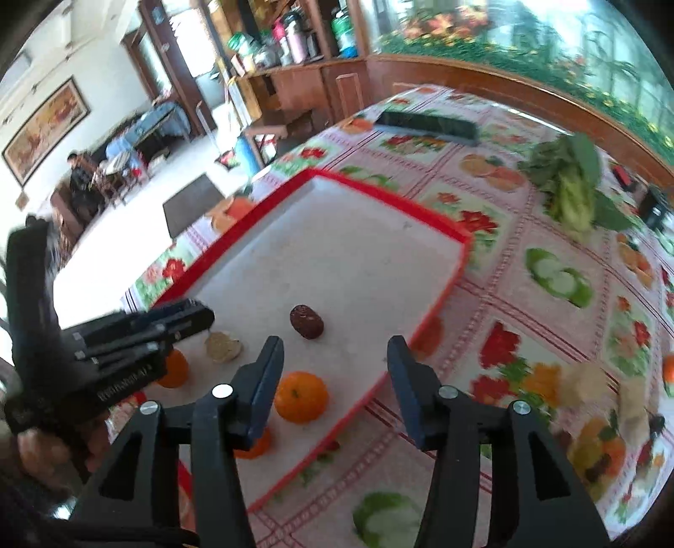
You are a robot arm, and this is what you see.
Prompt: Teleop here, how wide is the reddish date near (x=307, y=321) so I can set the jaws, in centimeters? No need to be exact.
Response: 2 cm

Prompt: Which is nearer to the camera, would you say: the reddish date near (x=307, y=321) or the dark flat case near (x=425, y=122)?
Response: the reddish date

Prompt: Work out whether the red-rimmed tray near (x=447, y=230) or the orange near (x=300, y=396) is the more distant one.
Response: the red-rimmed tray

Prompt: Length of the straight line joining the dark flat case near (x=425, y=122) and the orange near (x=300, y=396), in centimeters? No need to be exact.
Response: 40 cm

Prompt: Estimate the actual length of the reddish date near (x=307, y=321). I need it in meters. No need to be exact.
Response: 0.03 m

